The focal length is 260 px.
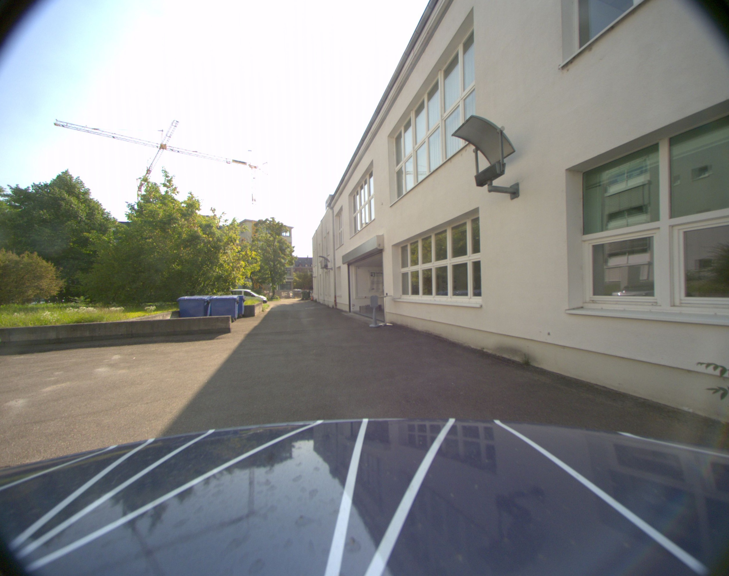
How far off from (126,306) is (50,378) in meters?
12.1

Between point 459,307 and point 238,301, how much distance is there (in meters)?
11.5

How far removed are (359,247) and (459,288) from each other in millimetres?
5634

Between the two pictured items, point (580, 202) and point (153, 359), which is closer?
point (580, 202)

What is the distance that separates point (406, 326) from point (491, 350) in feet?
13.0

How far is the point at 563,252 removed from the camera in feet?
12.5

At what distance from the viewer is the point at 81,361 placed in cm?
636

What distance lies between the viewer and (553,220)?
12.9 feet

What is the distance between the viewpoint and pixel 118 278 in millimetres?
13939

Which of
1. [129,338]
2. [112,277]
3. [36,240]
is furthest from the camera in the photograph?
[36,240]

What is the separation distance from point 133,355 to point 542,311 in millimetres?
9614

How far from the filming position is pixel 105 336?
7.59m

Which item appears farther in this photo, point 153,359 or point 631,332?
point 153,359

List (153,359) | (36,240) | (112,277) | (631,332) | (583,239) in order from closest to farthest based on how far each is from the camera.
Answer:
(631,332) < (583,239) < (153,359) < (112,277) < (36,240)

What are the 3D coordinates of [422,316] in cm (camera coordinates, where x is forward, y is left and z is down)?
(791, -174, 78)

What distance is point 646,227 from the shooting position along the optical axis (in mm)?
5336

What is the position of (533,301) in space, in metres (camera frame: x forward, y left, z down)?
(4.30, -2.82, 0.18)

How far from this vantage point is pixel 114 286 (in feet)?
47.5

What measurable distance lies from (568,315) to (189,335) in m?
9.80

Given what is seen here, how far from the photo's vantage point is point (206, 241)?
16.3 metres

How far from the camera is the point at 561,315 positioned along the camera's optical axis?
3.85m

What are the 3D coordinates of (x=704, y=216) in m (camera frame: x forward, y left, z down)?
(2.74, -3.63, -0.80)

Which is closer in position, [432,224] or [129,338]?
[432,224]
